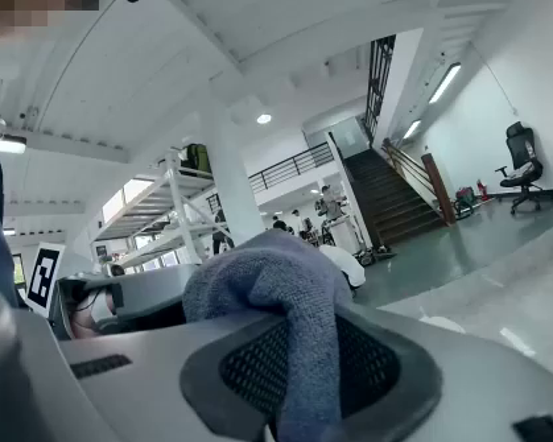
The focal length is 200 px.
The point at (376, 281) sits 2.0 m from the camera.
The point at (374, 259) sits 2.7 m from the camera.
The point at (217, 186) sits 1.8 m from the camera.
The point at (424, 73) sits 2.2 m from the camera.
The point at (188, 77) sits 1.7 m from the camera.
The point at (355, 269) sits 1.9 m from the camera.
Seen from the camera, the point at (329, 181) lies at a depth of 7.2 m.
